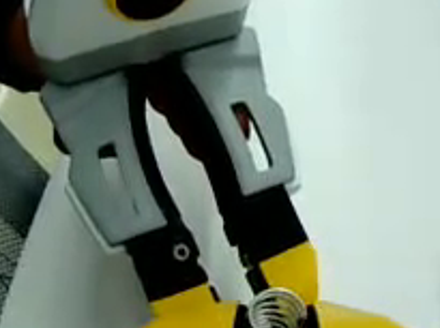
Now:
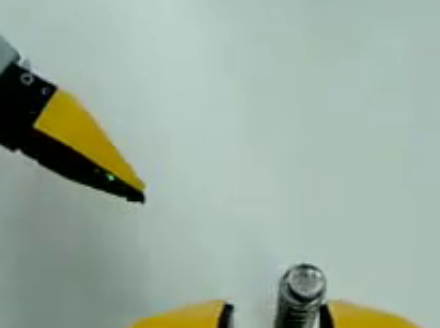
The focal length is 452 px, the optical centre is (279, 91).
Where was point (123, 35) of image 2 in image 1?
[344, 61]
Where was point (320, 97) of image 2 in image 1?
out of view
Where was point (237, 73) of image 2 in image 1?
[438, 124]
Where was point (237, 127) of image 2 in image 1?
[436, 172]
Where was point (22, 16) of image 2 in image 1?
[246, 14]
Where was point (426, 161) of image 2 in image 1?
out of view
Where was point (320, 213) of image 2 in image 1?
out of view
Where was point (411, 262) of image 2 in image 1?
out of view
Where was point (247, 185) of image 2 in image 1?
out of view
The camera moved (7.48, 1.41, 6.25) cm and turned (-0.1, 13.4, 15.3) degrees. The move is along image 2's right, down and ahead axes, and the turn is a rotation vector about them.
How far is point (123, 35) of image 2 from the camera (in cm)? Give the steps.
Same point in image 1: (344, 61)
Lens distortion: too large to triangulate
Depth ≈ 32.4 cm
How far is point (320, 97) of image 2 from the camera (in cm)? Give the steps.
Same point in image 1: out of view, so can't triangulate
Depth ≈ 28.7 cm
